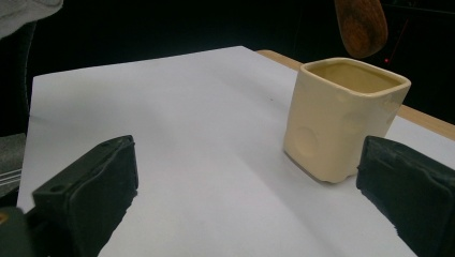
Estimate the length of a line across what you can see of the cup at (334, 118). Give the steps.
Real size ≈ 9.6 cm
Edge pixels: (290, 103), (383, 136)
Size in the image = sqrt((383 - 290)^2 + (136 - 103)^2) = 99 px
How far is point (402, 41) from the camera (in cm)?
160.1
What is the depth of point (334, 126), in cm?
20.9
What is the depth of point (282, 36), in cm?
134.9
